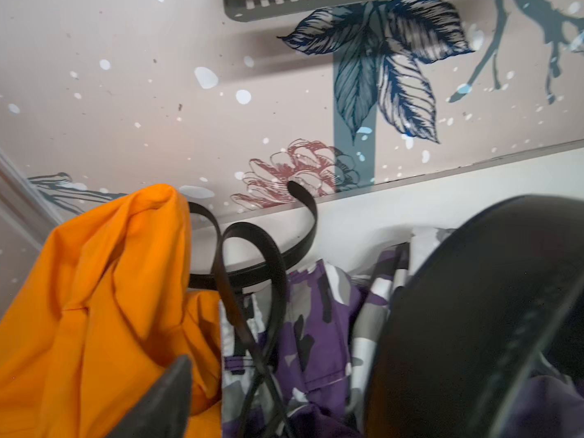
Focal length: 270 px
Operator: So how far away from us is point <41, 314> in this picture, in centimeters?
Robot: roughly 32.2 centimeters
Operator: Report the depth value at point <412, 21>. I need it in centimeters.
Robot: roughly 41.9 centimeters
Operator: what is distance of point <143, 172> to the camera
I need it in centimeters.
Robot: roughly 49.5 centimeters
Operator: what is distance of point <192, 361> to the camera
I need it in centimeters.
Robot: roughly 30.6 centimeters
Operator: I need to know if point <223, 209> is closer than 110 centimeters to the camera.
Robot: yes
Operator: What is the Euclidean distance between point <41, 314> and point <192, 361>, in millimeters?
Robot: roughly 186 millimeters
